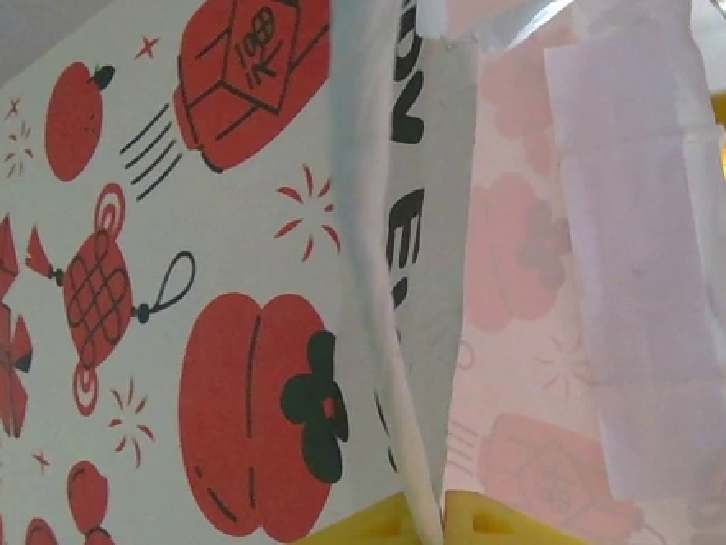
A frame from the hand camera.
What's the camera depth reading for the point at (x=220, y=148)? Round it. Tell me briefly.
16 cm or so.
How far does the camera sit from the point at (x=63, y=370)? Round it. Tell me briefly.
Somewhere near 21 cm.
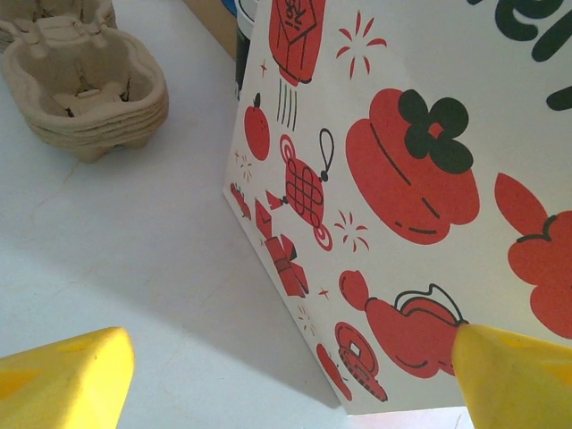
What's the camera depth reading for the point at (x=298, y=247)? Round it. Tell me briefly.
22 cm or so.
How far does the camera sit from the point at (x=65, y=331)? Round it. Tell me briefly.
Somewhere near 24 cm.
